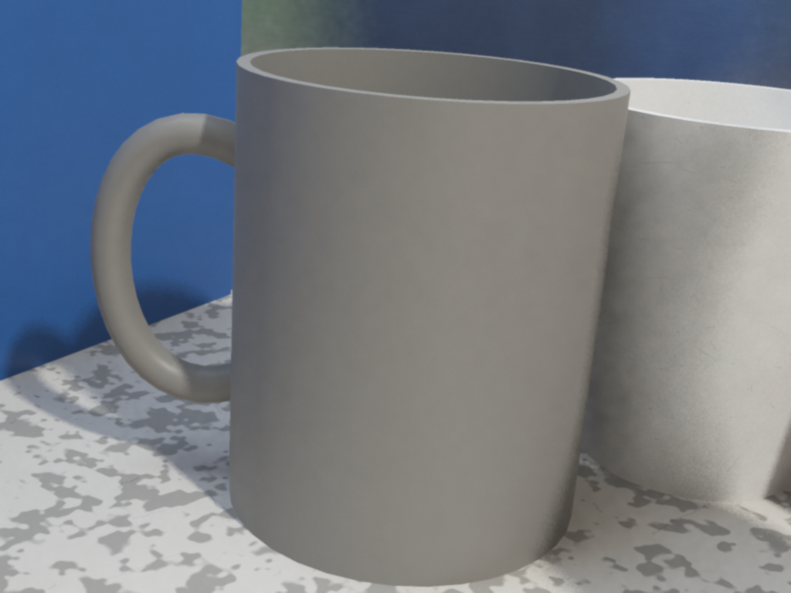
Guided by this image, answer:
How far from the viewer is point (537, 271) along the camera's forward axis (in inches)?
8.72

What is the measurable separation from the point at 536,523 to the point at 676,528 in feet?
0.15

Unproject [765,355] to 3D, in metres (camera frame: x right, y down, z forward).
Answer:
(0.094, 0.015, 0.266)

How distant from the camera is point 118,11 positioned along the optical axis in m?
0.34

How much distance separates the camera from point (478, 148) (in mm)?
207

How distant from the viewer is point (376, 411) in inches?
8.89

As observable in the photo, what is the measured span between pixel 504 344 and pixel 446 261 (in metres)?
0.02

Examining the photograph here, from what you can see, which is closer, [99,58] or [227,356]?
[99,58]

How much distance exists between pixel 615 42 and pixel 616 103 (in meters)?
0.28

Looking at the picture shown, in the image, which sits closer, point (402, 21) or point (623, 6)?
point (623, 6)

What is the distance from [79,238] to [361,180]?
6.44 inches

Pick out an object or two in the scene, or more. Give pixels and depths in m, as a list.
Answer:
- cup (697, 296): 0.262 m

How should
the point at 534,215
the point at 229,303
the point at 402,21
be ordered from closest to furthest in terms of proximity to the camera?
the point at 534,215
the point at 229,303
the point at 402,21

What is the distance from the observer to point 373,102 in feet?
0.67

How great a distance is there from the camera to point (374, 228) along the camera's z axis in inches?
8.39

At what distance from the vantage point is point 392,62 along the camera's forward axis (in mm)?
287

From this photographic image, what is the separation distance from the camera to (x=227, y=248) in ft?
1.35

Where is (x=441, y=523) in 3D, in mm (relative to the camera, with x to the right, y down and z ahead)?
(10, 51, 235)
